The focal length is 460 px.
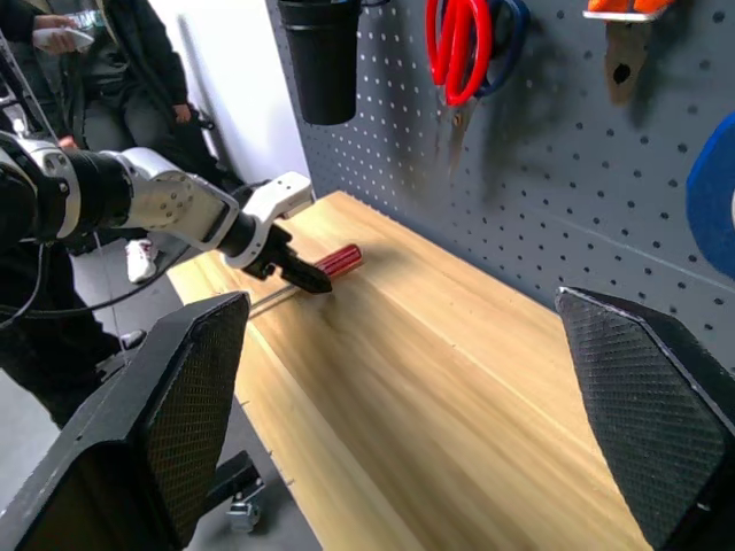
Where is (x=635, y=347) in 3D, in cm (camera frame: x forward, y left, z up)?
(7.4, -4.5, -1.2)

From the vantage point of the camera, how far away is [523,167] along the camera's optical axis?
0.404 m

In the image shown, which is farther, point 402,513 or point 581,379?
point 402,513

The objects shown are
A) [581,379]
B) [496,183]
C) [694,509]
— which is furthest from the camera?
[496,183]

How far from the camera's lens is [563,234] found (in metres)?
0.406

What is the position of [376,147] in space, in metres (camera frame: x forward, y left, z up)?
(0.610, -0.017, 0.170)

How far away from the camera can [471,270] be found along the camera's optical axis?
511 mm

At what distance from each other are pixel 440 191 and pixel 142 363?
1.615 feet

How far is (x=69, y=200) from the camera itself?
1.002 ft

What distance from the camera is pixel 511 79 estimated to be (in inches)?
14.29

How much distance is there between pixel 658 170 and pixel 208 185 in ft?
1.211

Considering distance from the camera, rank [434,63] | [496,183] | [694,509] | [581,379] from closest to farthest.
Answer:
[694,509] → [581,379] → [434,63] → [496,183]

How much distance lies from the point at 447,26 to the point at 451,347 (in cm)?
26.9

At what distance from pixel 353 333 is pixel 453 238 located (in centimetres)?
18.6

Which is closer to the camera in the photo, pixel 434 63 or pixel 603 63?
pixel 603 63

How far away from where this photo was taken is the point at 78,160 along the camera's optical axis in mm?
318

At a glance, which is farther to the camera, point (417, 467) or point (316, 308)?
point (316, 308)

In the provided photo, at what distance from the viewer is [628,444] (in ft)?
0.252

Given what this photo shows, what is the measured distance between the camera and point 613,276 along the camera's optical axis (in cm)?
38.0

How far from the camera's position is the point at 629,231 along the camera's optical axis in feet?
1.138

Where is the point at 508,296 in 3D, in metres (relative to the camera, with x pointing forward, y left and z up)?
(0.464, -0.148, -0.024)

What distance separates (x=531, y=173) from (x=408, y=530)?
305 millimetres

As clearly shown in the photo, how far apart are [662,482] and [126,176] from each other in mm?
378
